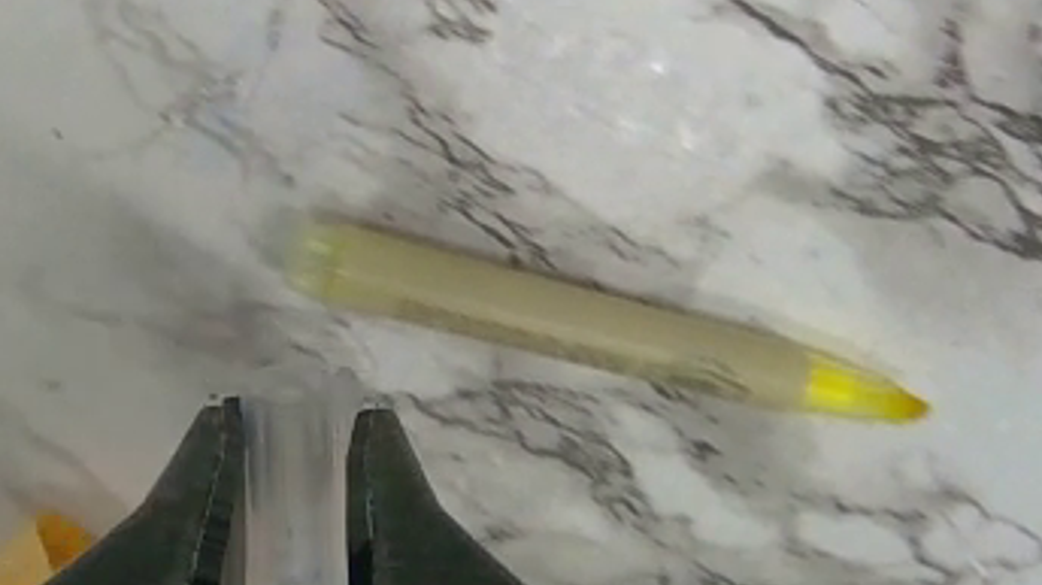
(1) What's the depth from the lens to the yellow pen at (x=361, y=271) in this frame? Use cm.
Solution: Looks like 16.3 centimeters.
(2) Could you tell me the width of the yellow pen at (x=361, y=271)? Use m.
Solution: 0.011 meters, roughly.
